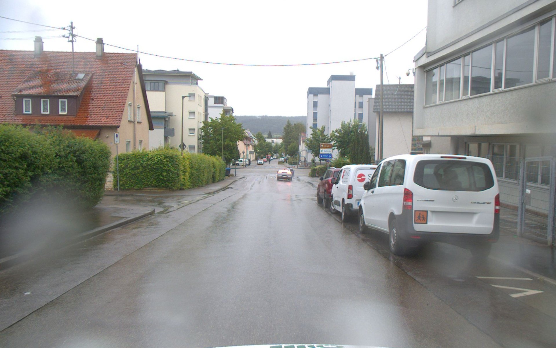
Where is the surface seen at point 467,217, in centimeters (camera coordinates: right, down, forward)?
(336, 80, 849)

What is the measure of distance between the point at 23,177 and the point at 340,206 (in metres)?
9.64

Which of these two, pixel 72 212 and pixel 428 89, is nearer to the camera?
pixel 72 212

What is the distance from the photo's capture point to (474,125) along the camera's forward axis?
60.6 feet

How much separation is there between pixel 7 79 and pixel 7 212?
2693cm

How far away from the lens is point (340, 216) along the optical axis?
16.5 m

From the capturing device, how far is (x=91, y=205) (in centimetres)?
1543

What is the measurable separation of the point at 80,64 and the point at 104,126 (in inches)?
262

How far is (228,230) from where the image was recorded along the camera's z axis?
11816 millimetres

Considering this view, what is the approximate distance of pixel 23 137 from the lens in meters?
11.2

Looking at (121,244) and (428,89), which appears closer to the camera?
(121,244)

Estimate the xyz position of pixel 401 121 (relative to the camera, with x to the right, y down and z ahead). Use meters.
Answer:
(12.24, -4.91, 48.08)

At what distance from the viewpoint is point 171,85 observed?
76422 millimetres

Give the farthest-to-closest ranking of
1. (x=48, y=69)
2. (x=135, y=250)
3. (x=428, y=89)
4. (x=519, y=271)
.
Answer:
(x=48, y=69) → (x=428, y=89) → (x=135, y=250) → (x=519, y=271)

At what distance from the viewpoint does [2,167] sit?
997 centimetres

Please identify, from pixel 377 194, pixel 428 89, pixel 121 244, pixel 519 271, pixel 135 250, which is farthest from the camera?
pixel 428 89

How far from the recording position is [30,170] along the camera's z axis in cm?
1123

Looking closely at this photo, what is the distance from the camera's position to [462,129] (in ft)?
64.4

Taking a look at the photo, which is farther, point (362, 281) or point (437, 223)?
point (362, 281)

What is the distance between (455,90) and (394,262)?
52.8 feet

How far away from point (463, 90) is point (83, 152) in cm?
1666

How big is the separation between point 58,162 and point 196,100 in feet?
215

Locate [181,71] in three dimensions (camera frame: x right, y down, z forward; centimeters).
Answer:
(-1658, -1545, 7636)
